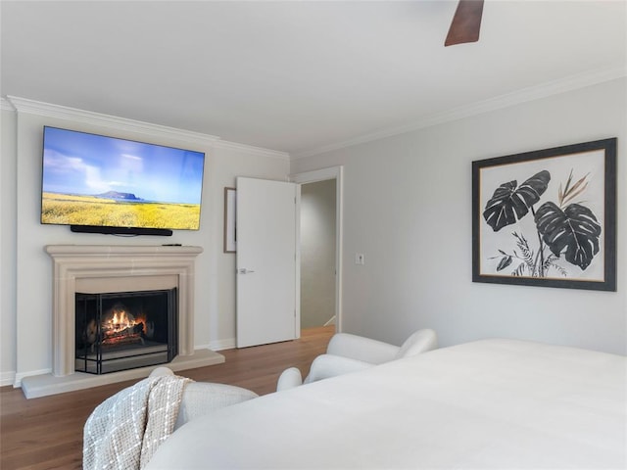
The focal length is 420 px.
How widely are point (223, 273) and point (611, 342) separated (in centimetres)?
374

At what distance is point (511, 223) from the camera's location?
324cm

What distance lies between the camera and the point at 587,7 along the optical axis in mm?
2078

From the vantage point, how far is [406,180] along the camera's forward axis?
4070mm

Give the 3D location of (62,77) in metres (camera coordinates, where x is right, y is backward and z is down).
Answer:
(-1.80, -2.99, -1.13)

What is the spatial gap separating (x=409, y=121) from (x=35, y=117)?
131 inches

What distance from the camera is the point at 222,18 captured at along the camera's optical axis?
2.17 m

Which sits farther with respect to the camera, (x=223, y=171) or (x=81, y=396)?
(x=223, y=171)

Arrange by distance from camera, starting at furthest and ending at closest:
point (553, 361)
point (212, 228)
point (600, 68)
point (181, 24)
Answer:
point (212, 228) → point (600, 68) → point (181, 24) → point (553, 361)

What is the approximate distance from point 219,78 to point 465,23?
1.79 metres

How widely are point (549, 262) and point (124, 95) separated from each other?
3497 mm

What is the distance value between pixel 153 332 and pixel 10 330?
4.12 ft

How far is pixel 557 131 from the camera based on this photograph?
3035 mm

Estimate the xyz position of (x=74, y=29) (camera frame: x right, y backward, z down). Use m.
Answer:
(-1.32, -2.31, -1.14)

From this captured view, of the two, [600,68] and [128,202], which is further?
[128,202]

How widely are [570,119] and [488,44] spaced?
1001mm

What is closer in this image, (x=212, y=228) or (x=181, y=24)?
(x=181, y=24)

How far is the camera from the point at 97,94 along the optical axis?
332 cm

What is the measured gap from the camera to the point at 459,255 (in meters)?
3.61

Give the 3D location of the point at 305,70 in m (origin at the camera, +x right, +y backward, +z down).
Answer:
(-0.06, -2.83, -1.11)

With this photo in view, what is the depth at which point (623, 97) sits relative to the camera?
108 inches

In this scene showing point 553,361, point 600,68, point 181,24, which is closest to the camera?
point 553,361

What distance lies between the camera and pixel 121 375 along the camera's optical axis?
3.70 m
